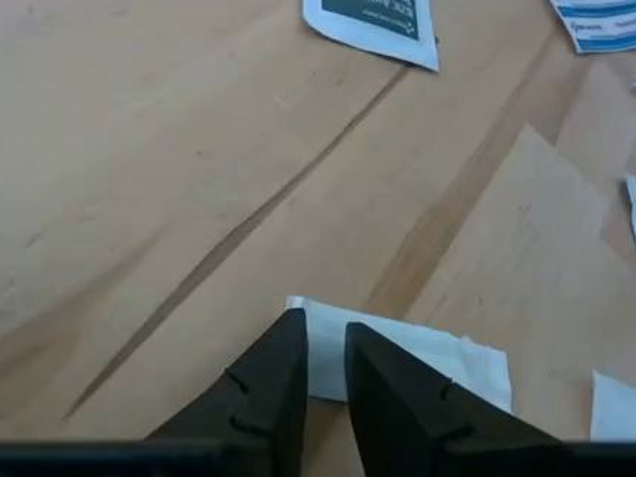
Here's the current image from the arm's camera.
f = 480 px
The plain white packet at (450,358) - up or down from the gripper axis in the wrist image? down
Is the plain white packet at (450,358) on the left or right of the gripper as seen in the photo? right
